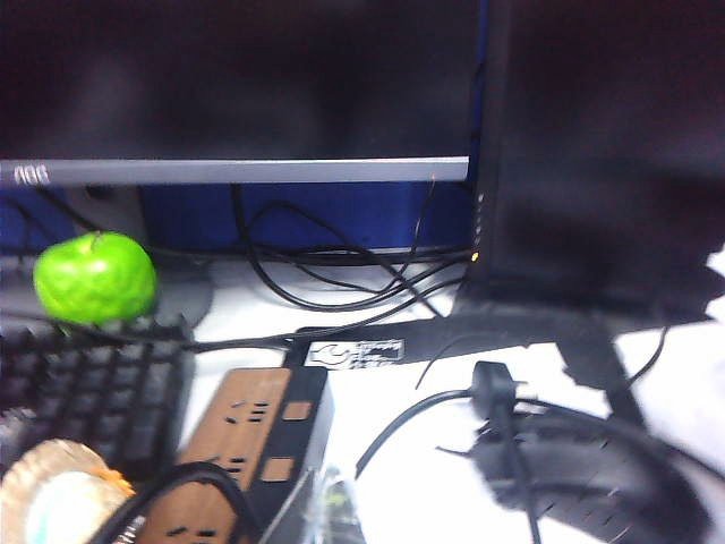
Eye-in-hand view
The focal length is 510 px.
[INFO] nearest to cam (the point at (684, 57)|the point at (139, 312)): The point at (684, 57)
[INFO] depth reading for the point at (648, 443): 272 mm
[INFO] d(the point at (274, 401), the point at (170, 486)): 133 mm
[INFO] the point at (170, 486) z-depth: 175 mm
[INFO] distance from camera to the point at (283, 180): 372 mm
